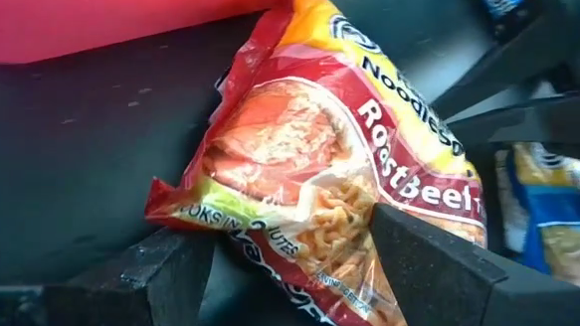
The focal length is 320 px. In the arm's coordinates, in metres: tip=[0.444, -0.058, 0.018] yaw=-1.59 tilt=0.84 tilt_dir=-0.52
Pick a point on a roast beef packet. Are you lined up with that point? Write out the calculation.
Roast beef packet: pixel (343, 198)
Spot straight below the gripper: (296, 217)
Offset right in the image ≈ 0.006 m
Offset up in the image ≈ 0.003 m
Image right, in the arm's axes = (cos(yaw), sin(yaw)) = (cos(-1.59), sin(-1.59)) = (-0.019, -1.000)
Image up, in the arm's axes = (-sin(yaw), cos(yaw)) = (1.000, -0.019)
Move = offset right × image right + offset up × image up = 0.006 × (-0.019, -1.000) + 0.003 × (1.000, -0.019) = (0.003, -0.006) m
Target = tip + move = (0.444, -0.058) + (0.003, -0.006) = (0.447, -0.064) m
Length of the move = √(0.003² + (-0.006)²) = 0.007 m
Lined up (within 0.02 m)? 0.007 < 0.02, so yes
